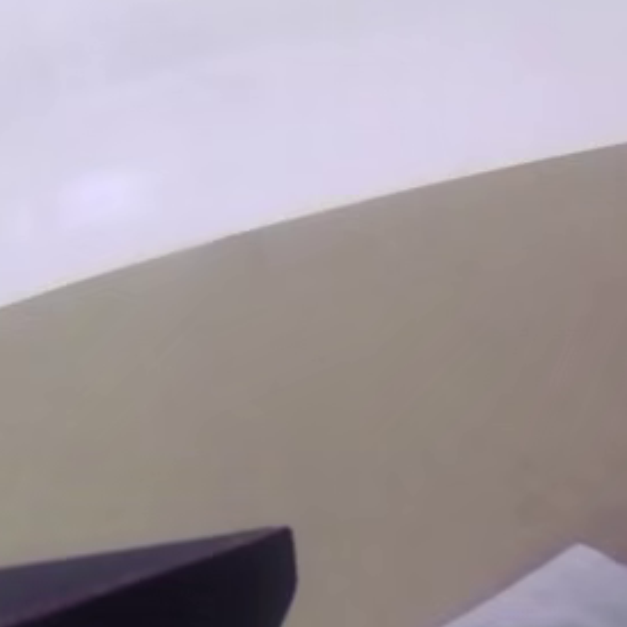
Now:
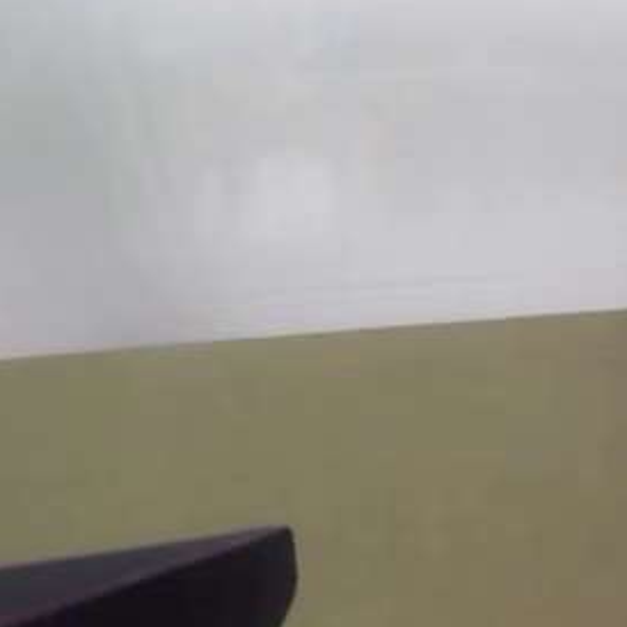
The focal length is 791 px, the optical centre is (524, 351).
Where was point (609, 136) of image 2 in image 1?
[158, 66]
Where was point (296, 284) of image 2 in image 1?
out of view
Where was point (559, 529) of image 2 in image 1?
[119, 503]
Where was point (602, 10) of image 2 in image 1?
out of view
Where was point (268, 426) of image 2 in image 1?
out of view
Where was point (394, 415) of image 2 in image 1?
out of view
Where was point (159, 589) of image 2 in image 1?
on the gripper
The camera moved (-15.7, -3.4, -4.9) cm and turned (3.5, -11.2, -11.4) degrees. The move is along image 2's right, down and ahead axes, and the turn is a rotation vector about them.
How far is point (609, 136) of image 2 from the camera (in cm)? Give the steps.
Match in image 1: (158, 66)
Lens distortion: too large to triangulate
Estimated depth ≈ 51.2 cm
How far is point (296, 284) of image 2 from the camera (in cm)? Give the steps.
Match in image 1: out of view, so can't triangulate
Estimated depth ≈ 58.0 cm
